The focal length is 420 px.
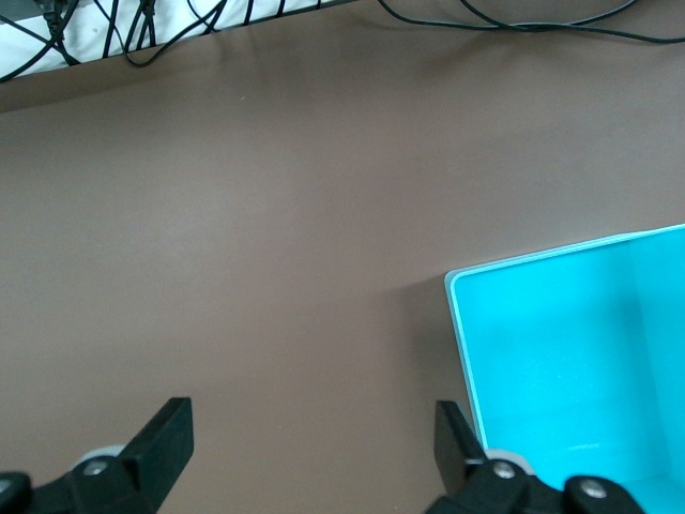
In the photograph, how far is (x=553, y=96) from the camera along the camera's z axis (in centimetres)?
48.9

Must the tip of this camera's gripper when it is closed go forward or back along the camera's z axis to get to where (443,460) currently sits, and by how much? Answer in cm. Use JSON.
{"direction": "back", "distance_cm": 2.9}

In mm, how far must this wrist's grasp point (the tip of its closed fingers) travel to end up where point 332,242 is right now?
361

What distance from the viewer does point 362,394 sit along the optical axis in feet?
1.713

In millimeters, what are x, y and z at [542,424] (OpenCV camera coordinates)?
(244, 205, 508)

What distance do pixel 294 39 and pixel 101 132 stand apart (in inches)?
10.86

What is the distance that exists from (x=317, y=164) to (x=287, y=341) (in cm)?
22.5

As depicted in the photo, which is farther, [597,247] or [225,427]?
[225,427]

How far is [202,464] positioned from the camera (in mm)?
541

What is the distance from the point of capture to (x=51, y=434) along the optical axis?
1.811 feet

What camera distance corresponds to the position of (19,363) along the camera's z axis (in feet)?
1.806

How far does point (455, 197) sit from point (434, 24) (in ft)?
0.688

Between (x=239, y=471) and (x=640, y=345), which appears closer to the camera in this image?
(x=640, y=345)

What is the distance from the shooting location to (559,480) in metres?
0.509

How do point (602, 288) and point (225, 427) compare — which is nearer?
point (602, 288)

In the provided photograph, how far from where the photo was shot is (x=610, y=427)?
50.2 centimetres

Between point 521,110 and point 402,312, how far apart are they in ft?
0.922

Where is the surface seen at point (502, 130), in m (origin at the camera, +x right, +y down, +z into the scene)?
(0.189, -0.154, 0.495)

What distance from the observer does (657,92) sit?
0.481 meters

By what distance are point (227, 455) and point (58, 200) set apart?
1.315 feet

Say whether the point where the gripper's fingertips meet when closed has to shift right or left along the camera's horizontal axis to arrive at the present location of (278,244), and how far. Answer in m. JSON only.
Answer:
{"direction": "left", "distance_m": 0.072}

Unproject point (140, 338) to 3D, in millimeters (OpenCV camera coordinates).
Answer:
(-267, 105, 539)

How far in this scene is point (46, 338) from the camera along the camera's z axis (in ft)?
1.795

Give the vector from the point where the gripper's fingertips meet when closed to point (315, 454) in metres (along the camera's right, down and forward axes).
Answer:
(-0.028, 0.192, 0.366)

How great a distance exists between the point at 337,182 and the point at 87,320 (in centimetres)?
37.7
